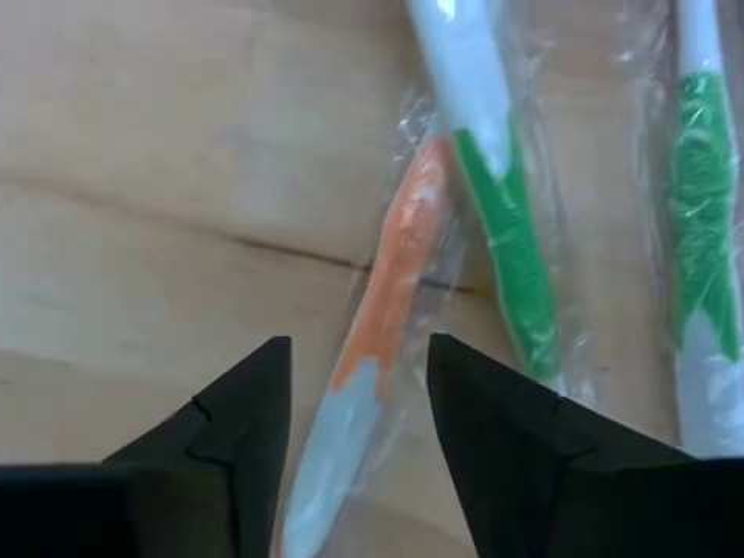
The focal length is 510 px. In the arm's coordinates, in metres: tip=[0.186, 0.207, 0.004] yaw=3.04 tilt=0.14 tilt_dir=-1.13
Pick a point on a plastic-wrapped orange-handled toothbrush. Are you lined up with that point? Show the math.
Plastic-wrapped orange-handled toothbrush: pixel (337, 444)
Where the gripper would land: (370, 342)
Error right in the picture ≈ -0.008 m
Error up in the picture ≈ -0.026 m
Picture right, in the arm's axes = (cos(yaw), sin(yaw)) = (cos(3.04), sin(3.04)) = (-0.995, 0.101)
Picture up, in the arm's axes = (-sin(yaw), cos(yaw)) = (-0.101, -0.995)
Move = error right × picture right + error up × picture up = -0.008 × (-0.995, 0.101) + (-0.026) × (-0.101, -0.995) = (0.011, 0.025) m
Goal = tip + move = (0.186, 0.207) + (0.011, 0.025) = (0.197, 0.232) m
Distance to move = √(0.011² + 0.025²) = 0.027 m
Lined up (within 0.02 m)? 0.027 ≥ 0.02, so no
